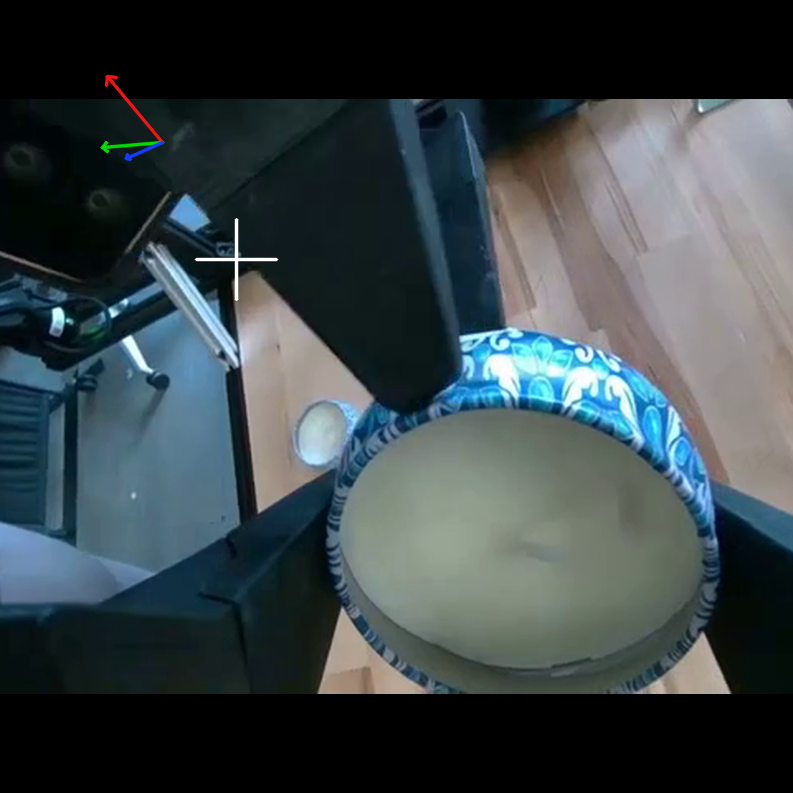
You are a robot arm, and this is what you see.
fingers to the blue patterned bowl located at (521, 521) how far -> 1.6 cm
